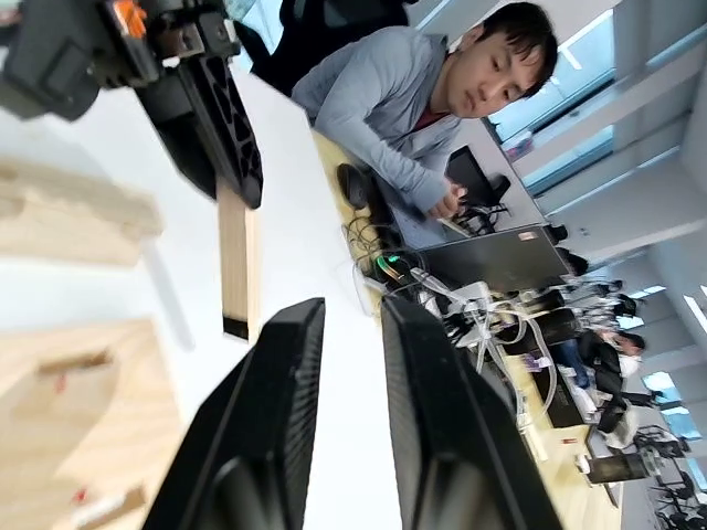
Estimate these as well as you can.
direct distance pixel (398, 155)–the held bar at (234, 258): 63.2 centimetres.
which farther pixel (381, 233) or the held bar at (234, 258): Pixel (381, 233).
distance pixel (408, 194) to pixel (540, 66): 36.7 centimetres.
pixel (540, 66) observed depth: 69.4 centimetres.
pixel (370, 59) depth: 74.4 centimetres.
deeper of pixel (301, 137) and pixel (398, 155): Pixel (398, 155).
how much farther pixel (408, 194) is than pixel (82, 424): 61.2 centimetres.
